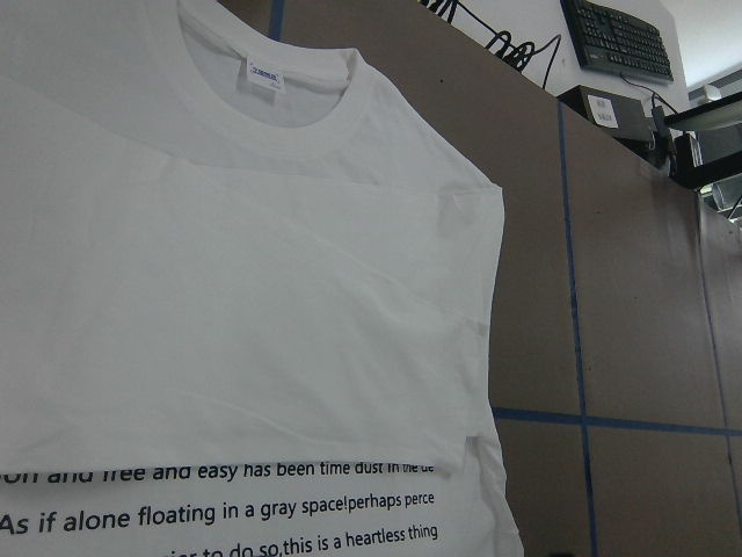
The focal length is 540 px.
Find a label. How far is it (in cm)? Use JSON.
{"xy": [601, 107], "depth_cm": 87.9}
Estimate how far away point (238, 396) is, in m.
0.335
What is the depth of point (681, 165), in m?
1.152
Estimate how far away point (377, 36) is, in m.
0.498
